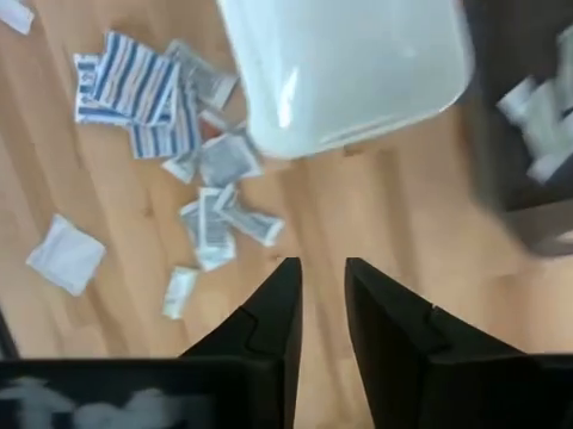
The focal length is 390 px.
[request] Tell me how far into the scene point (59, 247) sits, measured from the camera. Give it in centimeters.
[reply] Maybe 36.2 centimeters.
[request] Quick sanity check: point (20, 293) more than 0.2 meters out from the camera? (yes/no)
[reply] Yes
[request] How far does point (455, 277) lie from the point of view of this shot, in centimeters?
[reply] I'd estimate 33.1 centimeters.
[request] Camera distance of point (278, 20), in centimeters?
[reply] It's about 30.0 centimeters away.
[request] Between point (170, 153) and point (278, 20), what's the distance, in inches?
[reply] Roughly 5.4 inches.
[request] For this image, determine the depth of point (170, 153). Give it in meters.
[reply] 0.325 meters, roughly.
